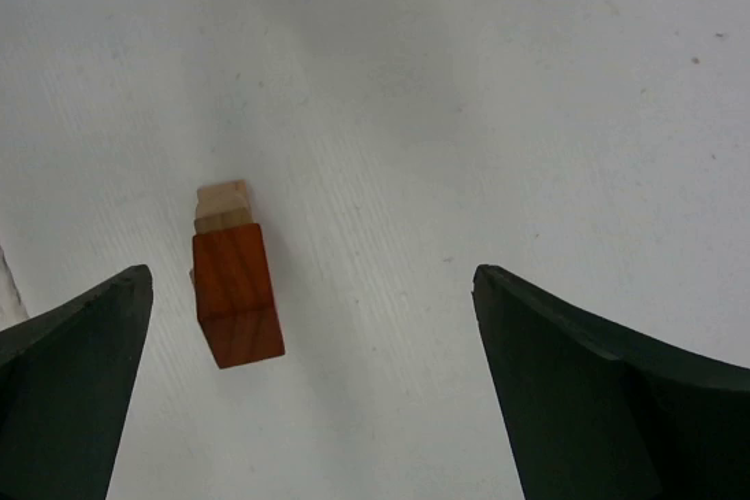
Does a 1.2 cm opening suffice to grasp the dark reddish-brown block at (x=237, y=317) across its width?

no

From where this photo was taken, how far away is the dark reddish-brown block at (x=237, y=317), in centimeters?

I'd say 19.8 cm.

